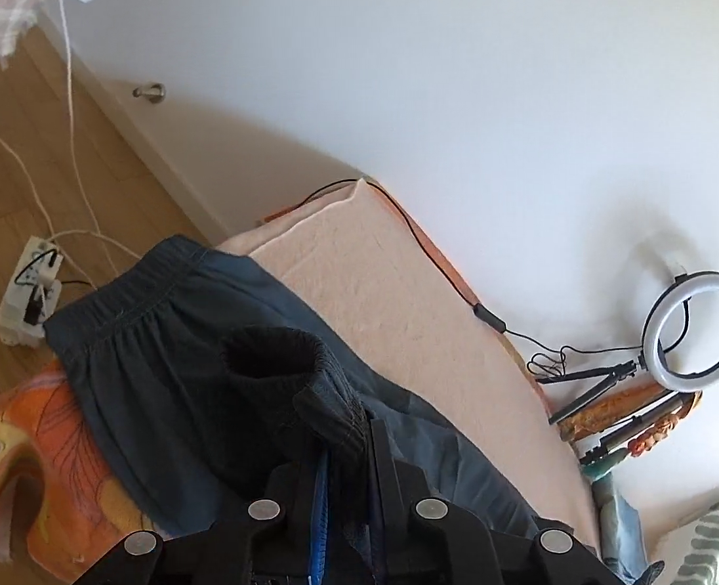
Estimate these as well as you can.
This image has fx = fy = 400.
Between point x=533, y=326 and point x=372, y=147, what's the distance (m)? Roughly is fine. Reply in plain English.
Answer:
That's roughly 0.44 meters.
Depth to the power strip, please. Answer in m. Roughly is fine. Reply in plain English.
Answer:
Looks like 0.36 meters.
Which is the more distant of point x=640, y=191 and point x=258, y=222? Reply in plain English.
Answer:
Point x=258, y=222 is further.
